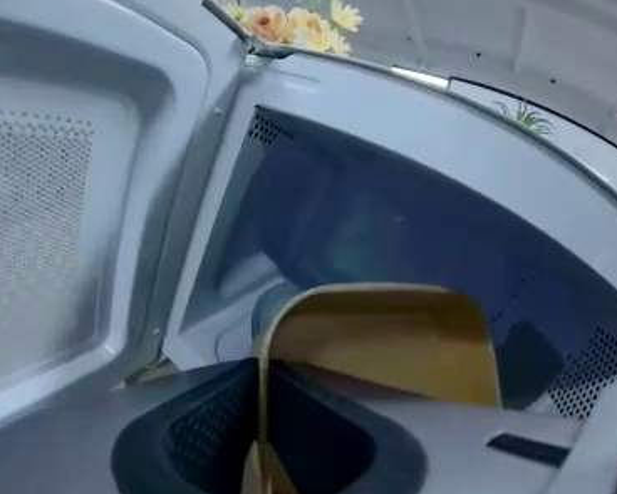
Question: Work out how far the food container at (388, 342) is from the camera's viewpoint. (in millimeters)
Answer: Its depth is about 158 millimeters.

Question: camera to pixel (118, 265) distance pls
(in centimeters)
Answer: About 10.8 centimeters from the camera.

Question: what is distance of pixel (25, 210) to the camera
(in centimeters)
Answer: About 5.6 centimeters.

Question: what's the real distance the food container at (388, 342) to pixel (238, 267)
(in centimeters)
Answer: ~15.9 centimeters

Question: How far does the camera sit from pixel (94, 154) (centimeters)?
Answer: I'd say 7.3 centimeters.

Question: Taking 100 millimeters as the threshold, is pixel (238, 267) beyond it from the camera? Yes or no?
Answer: yes

